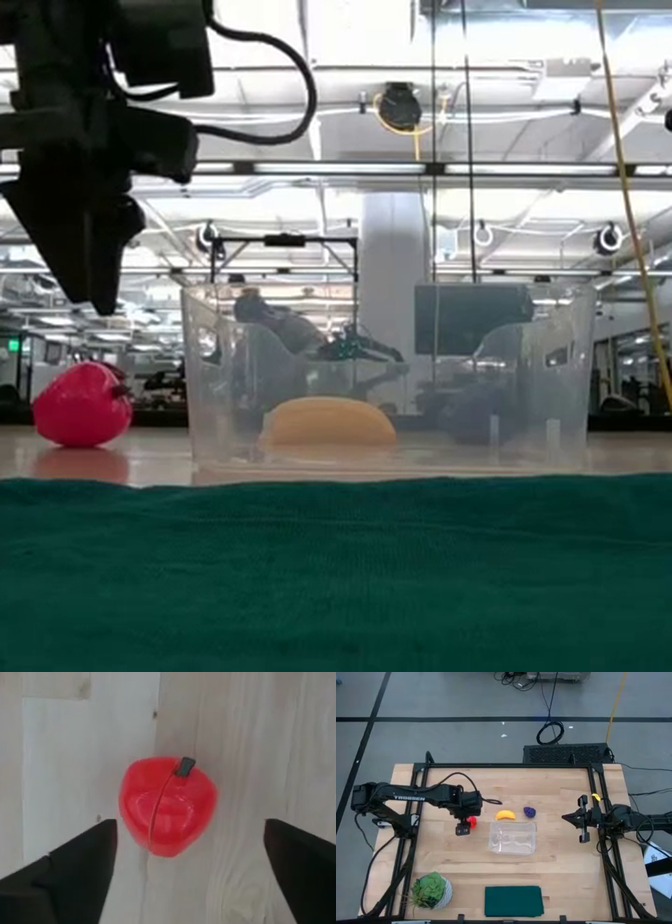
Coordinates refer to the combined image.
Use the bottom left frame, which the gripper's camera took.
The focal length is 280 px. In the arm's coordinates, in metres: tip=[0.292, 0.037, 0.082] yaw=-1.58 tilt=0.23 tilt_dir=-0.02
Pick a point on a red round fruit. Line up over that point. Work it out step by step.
Red round fruit: at (168, 805)
Going straight down, the gripper lands at: (187, 810)
Error right in the picture ≈ -0.011 m
Error up in the picture ≈ 0.003 m
Picture right, in the arm's axes = (cos(yaw), sin(yaw)) = (cos(-1.58), sin(-1.58)) = (-0.009, -1.000)
Picture up, in the arm's axes = (-sin(yaw), cos(yaw)) = (1.000, -0.009)
Move = error right × picture right + error up × picture up = -0.011 × (-0.009, -1.000) + 0.003 × (1.000, -0.009) = (0.003, 0.011) m
Goal = tip + move = (0.292, 0.037) + (0.003, 0.011) = (0.295, 0.048) m
Length of the move = √(0.003² + 0.011²) = 0.011 m
Already lined up (within 0.02 m)? 0.011 < 0.02, so yes
